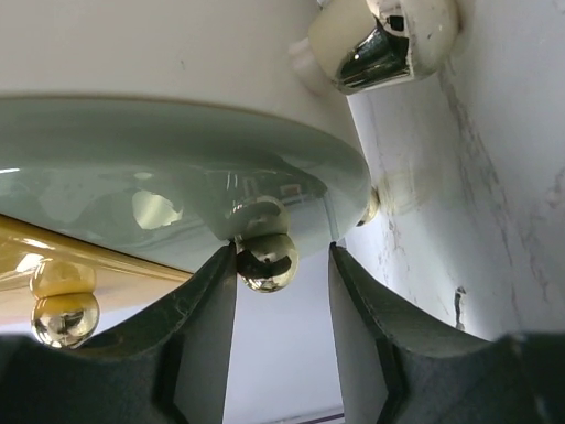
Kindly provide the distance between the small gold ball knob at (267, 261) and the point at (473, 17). Around 10 centimetres
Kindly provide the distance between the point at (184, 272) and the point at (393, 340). Around 12 centimetres
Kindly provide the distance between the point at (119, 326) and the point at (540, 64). Around 8 centimetres
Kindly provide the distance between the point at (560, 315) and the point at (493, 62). Around 5 centimetres
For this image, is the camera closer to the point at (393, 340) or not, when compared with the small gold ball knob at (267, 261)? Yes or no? Yes
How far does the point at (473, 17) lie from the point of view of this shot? Around 8 centimetres
